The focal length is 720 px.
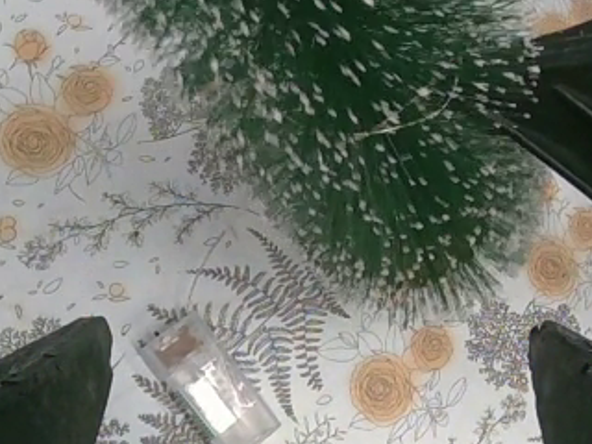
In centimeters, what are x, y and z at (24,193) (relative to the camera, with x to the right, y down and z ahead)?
(-14.4, -1.5, 38.9)

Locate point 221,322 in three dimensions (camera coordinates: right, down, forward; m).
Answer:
(-0.041, 0.056, 0.399)

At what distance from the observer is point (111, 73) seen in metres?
0.420

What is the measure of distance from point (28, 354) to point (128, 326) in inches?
10.66

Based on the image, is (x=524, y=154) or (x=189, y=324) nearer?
(x=524, y=154)

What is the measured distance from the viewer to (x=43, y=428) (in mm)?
115

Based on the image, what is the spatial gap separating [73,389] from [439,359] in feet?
1.088

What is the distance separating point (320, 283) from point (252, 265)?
0.042 m

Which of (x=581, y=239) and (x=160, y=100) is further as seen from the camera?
(x=581, y=239)

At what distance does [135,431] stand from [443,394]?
0.585ft

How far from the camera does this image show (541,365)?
13.8 cm

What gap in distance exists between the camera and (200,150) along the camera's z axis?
42.3 centimetres

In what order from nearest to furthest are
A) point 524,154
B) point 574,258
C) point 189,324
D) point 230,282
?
1. point 524,154
2. point 189,324
3. point 230,282
4. point 574,258

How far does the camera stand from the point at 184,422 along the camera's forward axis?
38.0 centimetres

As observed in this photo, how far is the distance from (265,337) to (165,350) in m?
0.059

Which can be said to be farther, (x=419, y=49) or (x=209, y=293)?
(x=209, y=293)

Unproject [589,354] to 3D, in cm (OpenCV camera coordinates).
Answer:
(4.9, 2.2, 11.7)

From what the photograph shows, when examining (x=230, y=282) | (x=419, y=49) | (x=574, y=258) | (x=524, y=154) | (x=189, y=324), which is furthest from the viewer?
(x=574, y=258)

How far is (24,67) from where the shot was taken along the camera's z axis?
40.7 centimetres

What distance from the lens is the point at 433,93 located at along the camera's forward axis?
0.215 m

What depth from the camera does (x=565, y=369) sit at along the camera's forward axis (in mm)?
124

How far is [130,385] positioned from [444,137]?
0.762 feet

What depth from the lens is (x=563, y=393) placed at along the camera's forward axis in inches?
4.92
